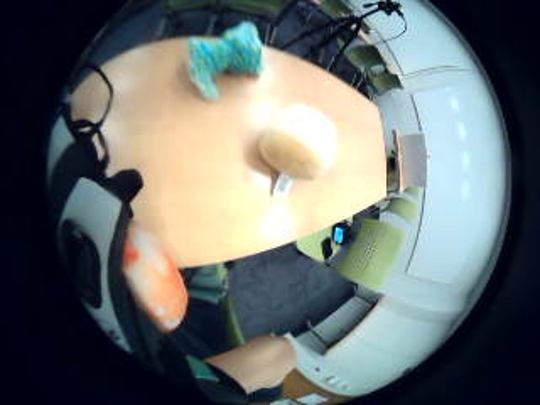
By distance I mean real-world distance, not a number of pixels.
The spot at pixel 329,221 and the spot at pixel 267,243 are 18 centimeters apart.
Seen from the camera, of the spot at pixel 329,221 and the spot at pixel 297,225 the further one is the spot at pixel 329,221.
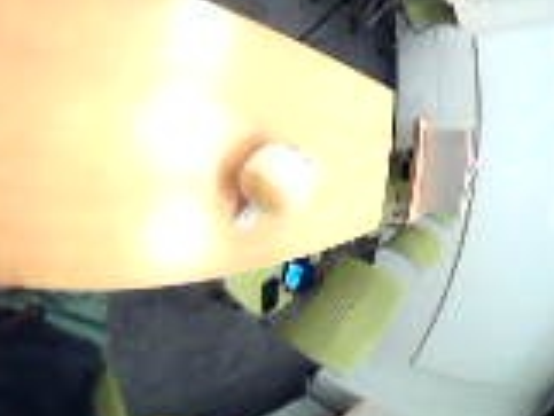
The spot at pixel 80,46 and the spot at pixel 249,36 are 28 centimeters apart.
Seen from the camera, of the spot at pixel 80,46 and the spot at pixel 87,311 the further one is the spot at pixel 87,311.
